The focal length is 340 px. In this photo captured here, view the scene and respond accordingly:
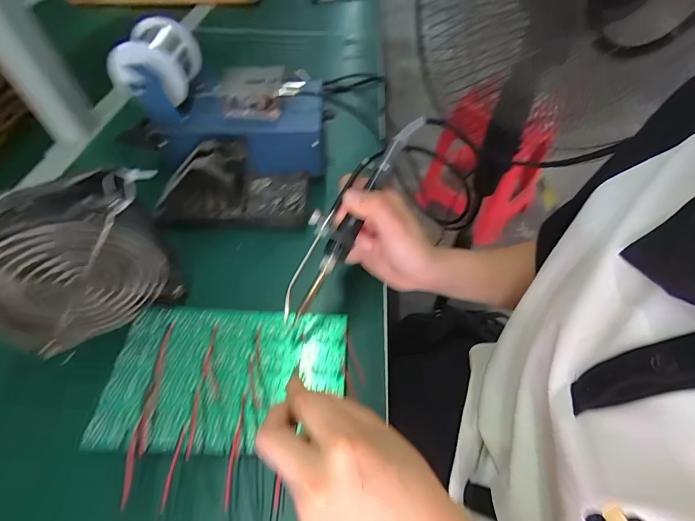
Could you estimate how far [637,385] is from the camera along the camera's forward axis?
180 millimetres

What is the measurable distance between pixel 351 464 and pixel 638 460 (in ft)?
0.475

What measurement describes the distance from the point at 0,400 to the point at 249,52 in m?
0.764

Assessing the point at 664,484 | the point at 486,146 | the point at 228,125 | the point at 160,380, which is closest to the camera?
the point at 664,484

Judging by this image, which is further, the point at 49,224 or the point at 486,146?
the point at 486,146

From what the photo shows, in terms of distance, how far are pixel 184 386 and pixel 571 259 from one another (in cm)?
31.7

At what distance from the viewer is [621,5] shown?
1.203ft

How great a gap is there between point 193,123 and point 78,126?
0.673 ft

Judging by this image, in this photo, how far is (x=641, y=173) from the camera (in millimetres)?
227

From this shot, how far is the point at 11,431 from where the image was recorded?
26.0 centimetres

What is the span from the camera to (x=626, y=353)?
19.3 cm

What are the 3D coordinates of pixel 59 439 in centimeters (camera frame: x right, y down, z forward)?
(-23.0, 14.3, 26.9)

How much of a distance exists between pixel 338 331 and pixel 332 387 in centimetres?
4.5

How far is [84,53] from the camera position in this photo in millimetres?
800

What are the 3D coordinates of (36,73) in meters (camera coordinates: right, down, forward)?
(-0.365, -0.220, 0.396)

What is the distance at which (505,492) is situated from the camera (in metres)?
0.281

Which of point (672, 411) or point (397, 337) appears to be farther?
point (397, 337)

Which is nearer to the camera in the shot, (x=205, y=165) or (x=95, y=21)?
(x=205, y=165)

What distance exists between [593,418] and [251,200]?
0.353 m

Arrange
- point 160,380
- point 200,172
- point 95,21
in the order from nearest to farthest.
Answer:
point 160,380 < point 200,172 < point 95,21

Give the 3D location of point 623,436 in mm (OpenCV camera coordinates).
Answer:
(148, 95, 181)

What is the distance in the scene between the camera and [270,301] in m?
0.446

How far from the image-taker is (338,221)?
0.272 meters
